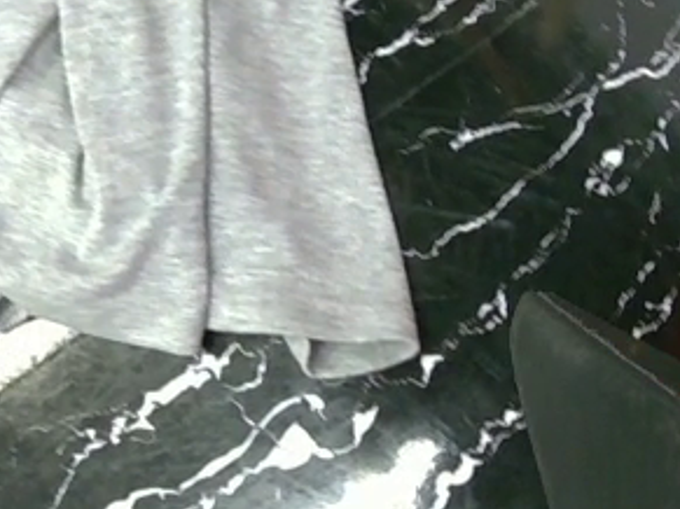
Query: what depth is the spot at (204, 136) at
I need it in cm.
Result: Roughly 35.6 centimetres
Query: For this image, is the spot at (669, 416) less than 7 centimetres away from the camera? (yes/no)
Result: No
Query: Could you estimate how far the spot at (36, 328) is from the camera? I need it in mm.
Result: Roughly 390 millimetres
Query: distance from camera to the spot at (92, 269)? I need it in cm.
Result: Roughly 36.1 centimetres
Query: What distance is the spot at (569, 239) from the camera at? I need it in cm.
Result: Roughly 35.6 centimetres
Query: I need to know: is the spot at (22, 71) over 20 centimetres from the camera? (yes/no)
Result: Yes
